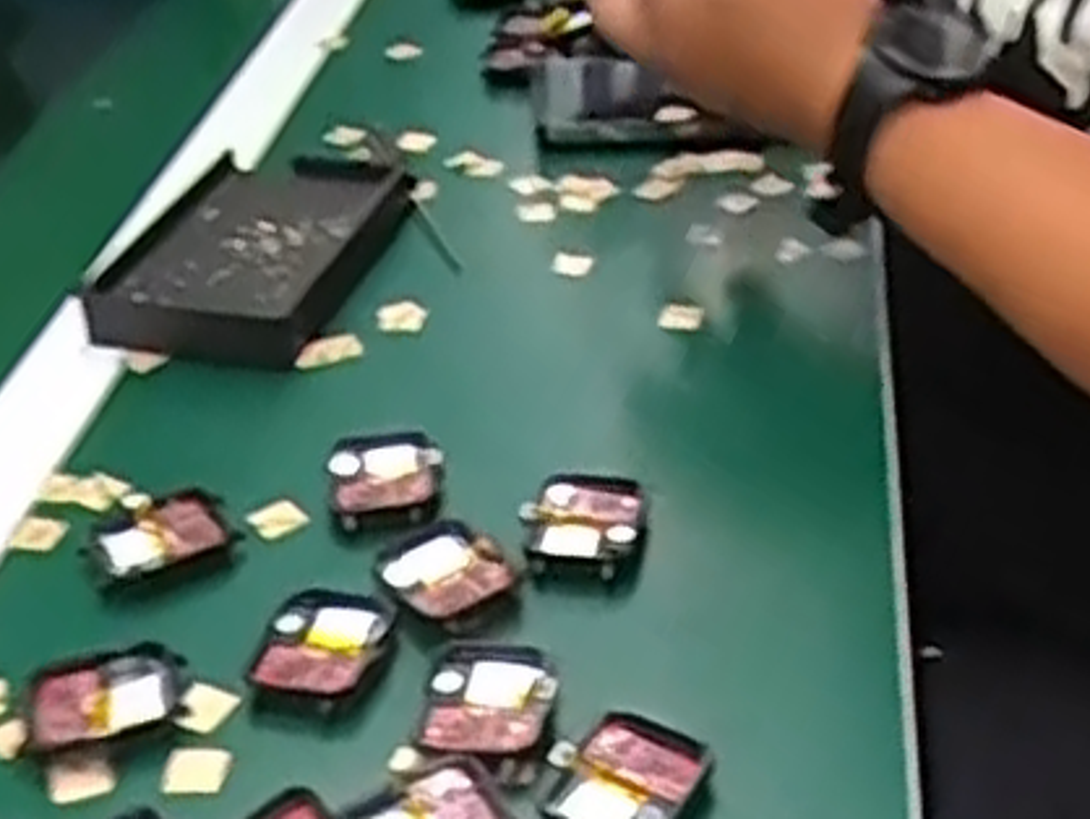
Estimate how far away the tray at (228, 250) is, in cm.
67.7
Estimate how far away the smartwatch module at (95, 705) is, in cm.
46.0
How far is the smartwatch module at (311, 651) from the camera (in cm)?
47.5
